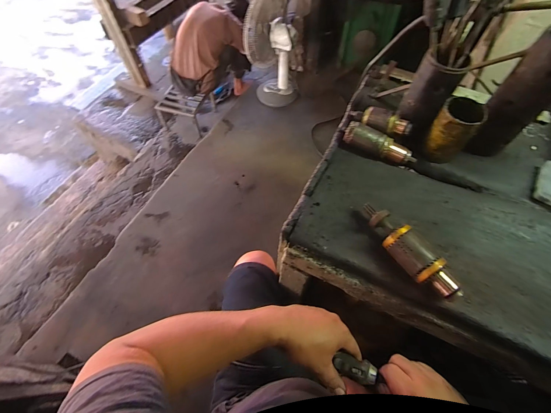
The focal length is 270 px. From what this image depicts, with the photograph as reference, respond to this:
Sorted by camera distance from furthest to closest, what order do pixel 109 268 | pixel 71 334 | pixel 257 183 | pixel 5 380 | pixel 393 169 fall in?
pixel 257 183
pixel 109 268
pixel 71 334
pixel 5 380
pixel 393 169

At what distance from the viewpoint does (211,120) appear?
7.429 ft

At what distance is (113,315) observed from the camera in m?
1.19

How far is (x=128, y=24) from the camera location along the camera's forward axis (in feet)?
6.39

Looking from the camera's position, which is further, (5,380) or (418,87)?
(5,380)

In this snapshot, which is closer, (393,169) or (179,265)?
(393,169)

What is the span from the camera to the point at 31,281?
1526 mm

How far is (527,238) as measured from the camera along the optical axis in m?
0.52

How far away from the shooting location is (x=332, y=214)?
54.4 cm

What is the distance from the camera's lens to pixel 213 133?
6.015 feet

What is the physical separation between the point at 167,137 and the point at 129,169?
0.38 m

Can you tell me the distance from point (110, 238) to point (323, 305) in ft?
4.98

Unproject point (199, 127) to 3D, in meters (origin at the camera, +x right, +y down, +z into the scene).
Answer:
(-0.598, -0.618, 2.146)

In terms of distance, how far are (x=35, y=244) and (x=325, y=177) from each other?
2.17 meters

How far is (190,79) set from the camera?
193.6 cm

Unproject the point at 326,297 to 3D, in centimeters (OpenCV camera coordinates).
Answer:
(13.6, 24.5, 73.4)

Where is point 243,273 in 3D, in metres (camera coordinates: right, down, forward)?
(-0.084, 0.176, 0.718)

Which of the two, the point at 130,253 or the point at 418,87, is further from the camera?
the point at 130,253

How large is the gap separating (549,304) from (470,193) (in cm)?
22.7

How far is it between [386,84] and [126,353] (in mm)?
783

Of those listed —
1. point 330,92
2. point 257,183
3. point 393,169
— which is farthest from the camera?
point 330,92

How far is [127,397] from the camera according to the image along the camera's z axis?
0.26m

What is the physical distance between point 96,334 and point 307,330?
1160 mm
